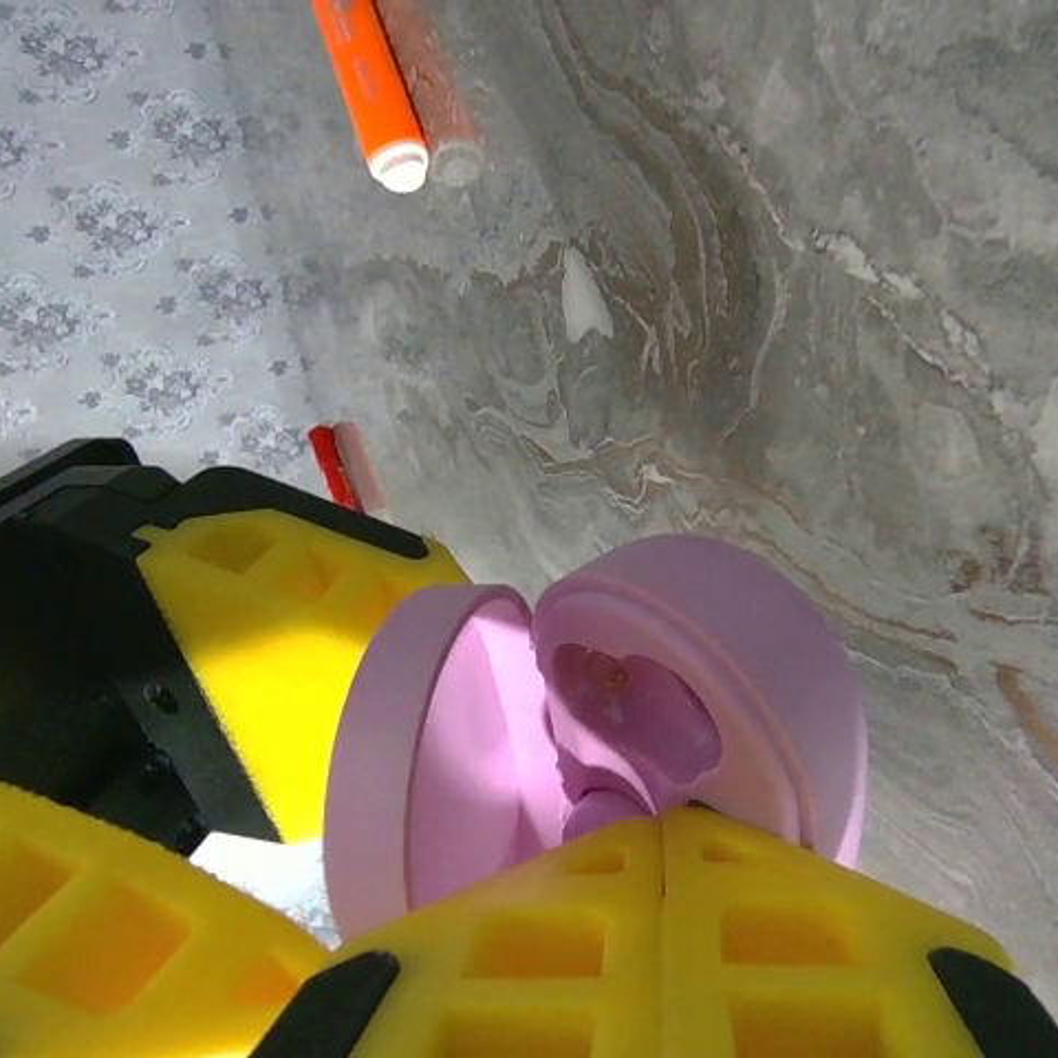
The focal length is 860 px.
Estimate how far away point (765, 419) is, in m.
0.12
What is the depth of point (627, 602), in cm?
8.9
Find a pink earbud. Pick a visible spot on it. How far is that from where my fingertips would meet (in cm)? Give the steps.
Where the fingertips would meet: pixel (662, 856), depth ≈ 9.3 cm
Pink earbud: pixel (607, 728), depth ≈ 9.3 cm
Forward = object depth - fingertip depth = 9.3 - 9.3 = 0.0 cm
Right of the fingertips ≈ -0.6 cm
Down from the fingertips ≈ -1.4 cm
Distance = √(forward² + right² + down²) = √(0.0² + (-0.6)² + (-1.4)²) = 1.5 cm
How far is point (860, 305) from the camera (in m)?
0.10
